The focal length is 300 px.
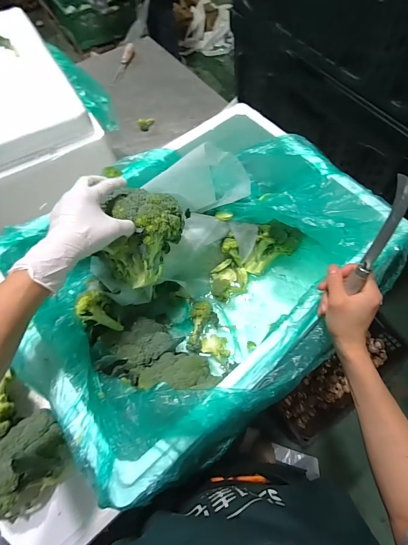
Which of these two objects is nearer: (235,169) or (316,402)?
(235,169)

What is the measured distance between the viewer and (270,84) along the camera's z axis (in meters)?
0.752

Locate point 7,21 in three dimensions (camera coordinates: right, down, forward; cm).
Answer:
(-40.3, -52.4, 69.1)

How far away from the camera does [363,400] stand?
35.5 centimetres

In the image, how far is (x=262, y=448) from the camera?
3.862ft

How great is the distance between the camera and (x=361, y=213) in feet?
1.531

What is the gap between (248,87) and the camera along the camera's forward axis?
832mm

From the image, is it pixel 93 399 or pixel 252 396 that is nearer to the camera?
pixel 252 396

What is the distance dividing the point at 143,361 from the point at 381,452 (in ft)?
1.184

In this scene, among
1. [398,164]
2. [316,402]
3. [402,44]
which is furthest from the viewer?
[316,402]

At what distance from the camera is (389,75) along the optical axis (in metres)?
0.498

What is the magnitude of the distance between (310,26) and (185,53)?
202.6 cm

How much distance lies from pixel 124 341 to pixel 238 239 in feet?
0.959

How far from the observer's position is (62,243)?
37.3cm

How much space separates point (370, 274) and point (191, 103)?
891mm

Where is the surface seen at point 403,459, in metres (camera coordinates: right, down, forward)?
(0.233, 0.217, 0.322)

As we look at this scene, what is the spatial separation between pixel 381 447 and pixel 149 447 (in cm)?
27.5

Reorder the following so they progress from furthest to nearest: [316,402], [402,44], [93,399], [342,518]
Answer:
[316,402]
[402,44]
[93,399]
[342,518]

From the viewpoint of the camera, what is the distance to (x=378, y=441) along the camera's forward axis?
1.123 feet

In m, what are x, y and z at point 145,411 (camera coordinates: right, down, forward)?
(-0.063, 0.155, 0.347)

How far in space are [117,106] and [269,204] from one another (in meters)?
0.745

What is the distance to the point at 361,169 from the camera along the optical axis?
65.7 cm

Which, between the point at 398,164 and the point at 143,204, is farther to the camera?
the point at 398,164
